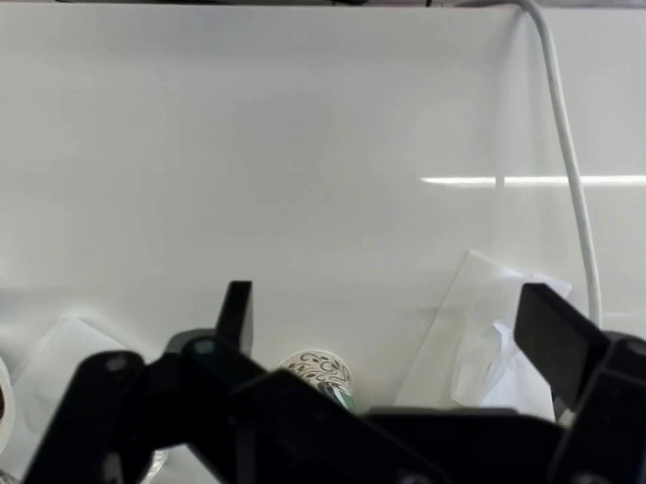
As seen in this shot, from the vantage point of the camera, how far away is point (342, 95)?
0.46 m

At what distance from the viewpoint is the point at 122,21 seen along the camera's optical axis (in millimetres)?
422

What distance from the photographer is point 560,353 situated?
140mm

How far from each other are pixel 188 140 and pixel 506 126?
30.4 centimetres

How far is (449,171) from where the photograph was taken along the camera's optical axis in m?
0.49

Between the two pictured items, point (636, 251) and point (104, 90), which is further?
point (636, 251)

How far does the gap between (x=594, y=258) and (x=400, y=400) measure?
0.25 metres

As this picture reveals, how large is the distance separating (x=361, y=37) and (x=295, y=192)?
0.15 m

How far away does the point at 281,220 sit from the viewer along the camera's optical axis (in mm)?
475

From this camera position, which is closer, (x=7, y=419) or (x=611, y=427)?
(x=611, y=427)

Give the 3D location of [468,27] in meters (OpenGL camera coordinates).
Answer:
(0.134, 0.199, -0.469)

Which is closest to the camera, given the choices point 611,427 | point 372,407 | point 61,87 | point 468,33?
point 611,427

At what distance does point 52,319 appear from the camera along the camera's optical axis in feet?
1.51

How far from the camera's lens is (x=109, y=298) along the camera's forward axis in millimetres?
464

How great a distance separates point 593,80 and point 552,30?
0.210 ft

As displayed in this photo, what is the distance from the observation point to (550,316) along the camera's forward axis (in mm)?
145

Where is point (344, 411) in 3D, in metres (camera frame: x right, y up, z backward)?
(0.004, -0.030, -0.088)

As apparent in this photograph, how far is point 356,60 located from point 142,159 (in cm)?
21.7

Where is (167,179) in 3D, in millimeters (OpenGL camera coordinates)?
(-145, 59, -451)

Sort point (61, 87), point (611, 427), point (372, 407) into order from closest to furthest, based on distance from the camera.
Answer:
point (611, 427) < point (61, 87) < point (372, 407)

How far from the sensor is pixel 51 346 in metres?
0.46

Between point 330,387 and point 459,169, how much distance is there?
24.3 cm

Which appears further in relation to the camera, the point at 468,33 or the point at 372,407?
the point at 372,407
